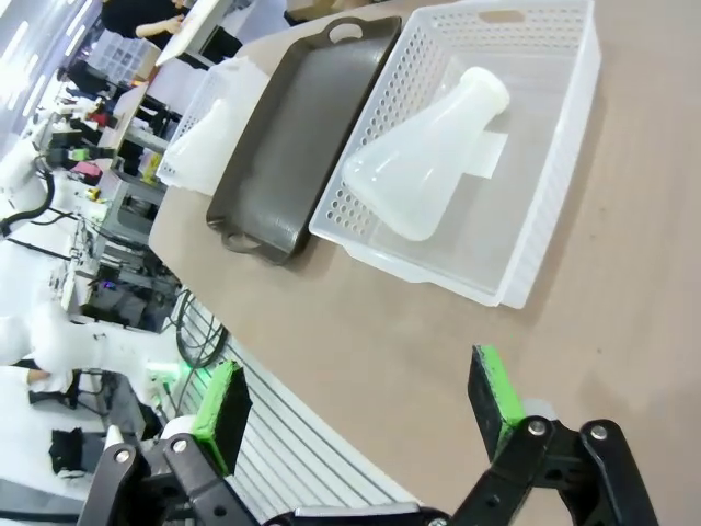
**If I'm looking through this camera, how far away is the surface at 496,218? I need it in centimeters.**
34.4 cm

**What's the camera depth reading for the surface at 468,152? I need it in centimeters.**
35.0 cm

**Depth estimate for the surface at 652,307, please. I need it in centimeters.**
23.4 cm

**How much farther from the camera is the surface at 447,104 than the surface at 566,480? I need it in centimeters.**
24.9 cm

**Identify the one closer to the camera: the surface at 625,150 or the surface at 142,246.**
The surface at 625,150

